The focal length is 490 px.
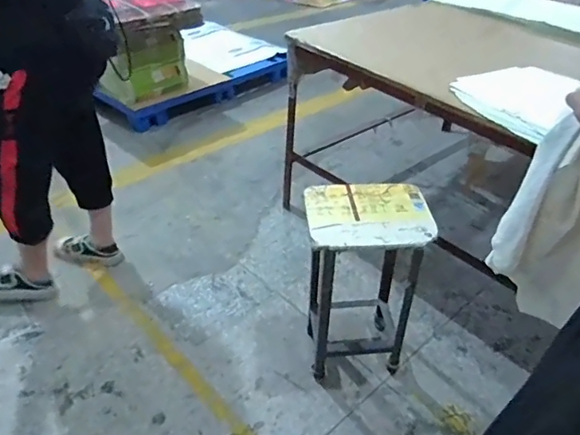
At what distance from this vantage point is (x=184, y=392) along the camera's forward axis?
1433 millimetres

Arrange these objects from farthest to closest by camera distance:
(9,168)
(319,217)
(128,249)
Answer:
(128,249) > (9,168) > (319,217)

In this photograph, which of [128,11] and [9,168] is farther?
[128,11]

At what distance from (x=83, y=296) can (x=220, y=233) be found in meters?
0.564

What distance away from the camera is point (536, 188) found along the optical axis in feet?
2.144

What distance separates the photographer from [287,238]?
2074 mm

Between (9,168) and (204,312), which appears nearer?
(9,168)

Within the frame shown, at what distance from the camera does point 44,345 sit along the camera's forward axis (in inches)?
62.64

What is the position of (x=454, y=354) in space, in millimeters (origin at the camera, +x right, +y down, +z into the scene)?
(534, 443, 1561)

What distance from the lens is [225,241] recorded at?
6.605ft

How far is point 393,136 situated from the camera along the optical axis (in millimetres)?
2550

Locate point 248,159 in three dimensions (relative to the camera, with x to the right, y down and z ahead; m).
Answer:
(-0.208, -0.295, 2.521)

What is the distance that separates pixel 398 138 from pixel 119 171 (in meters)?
1.434

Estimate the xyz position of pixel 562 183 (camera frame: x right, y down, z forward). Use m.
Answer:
(0.361, -0.045, 0.629)

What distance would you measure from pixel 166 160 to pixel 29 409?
1.492 metres

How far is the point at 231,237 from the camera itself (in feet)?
6.674

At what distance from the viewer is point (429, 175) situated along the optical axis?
252.3 centimetres

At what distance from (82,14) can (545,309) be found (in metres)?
1.234

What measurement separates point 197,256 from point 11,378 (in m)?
0.716

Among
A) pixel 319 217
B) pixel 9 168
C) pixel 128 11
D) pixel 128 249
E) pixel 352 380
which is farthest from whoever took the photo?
pixel 128 11

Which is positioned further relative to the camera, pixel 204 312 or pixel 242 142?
pixel 242 142

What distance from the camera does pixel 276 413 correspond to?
138.8cm

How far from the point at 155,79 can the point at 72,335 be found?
1.588 meters
